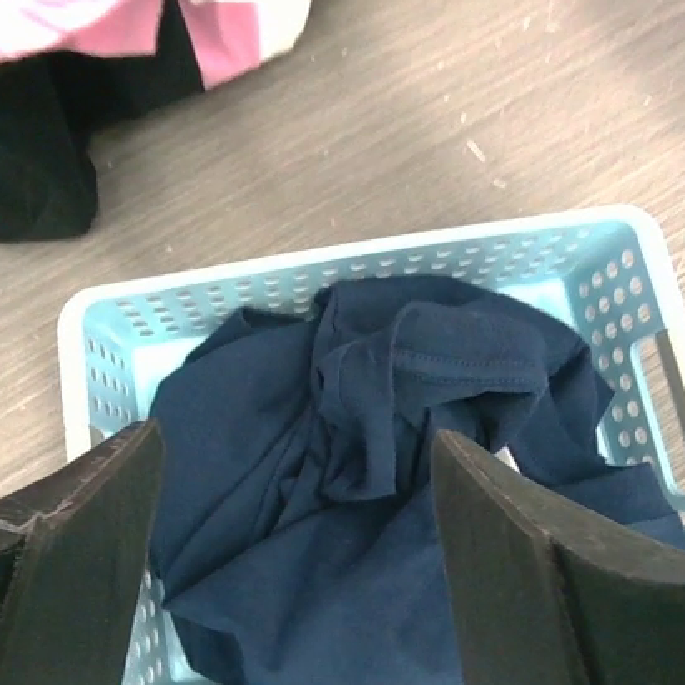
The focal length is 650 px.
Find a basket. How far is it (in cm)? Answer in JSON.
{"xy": [90, 320], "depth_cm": 31.5}
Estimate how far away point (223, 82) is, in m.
0.43
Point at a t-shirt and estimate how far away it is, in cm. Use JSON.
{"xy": [421, 364], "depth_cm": 25.3}
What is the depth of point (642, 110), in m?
0.43
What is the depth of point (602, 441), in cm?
36.8
